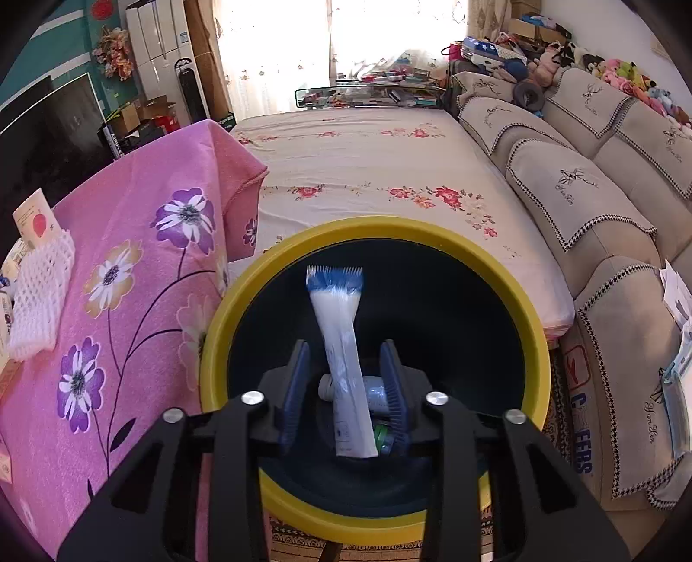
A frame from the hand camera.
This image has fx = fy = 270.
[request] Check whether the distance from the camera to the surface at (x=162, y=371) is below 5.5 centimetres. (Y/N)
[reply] N
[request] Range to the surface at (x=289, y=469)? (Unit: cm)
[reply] 15.0 centimetres
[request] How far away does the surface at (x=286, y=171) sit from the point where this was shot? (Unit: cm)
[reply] 122.1 centimetres
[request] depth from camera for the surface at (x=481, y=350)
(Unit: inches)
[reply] 7.7 inches
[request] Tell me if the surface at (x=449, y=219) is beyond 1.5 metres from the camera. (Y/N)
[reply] N
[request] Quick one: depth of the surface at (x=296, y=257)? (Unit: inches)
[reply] 8.3 inches
